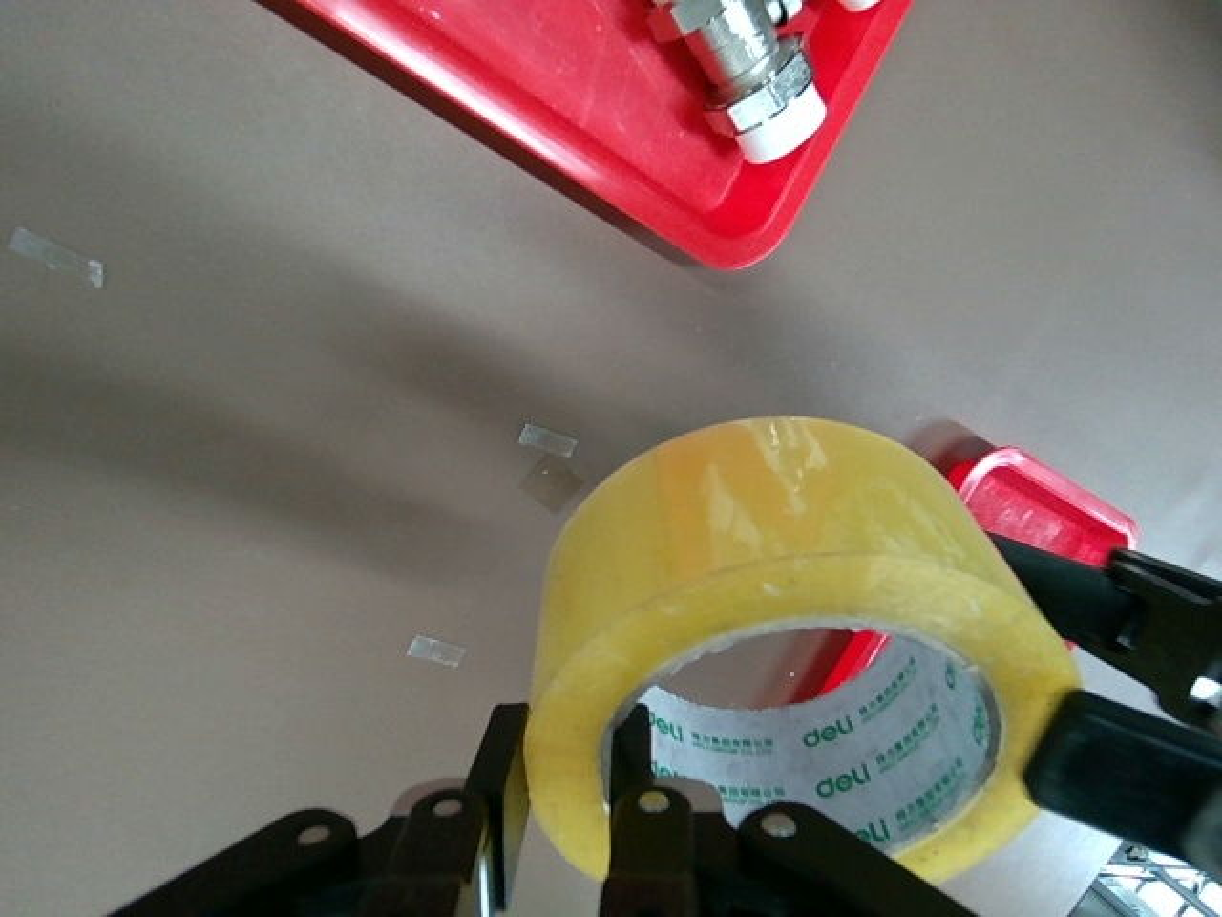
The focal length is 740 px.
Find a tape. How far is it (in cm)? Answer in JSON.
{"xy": [745, 530], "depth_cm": 12.9}
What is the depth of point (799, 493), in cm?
13.4
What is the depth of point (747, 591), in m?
0.124
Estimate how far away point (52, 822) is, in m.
0.350
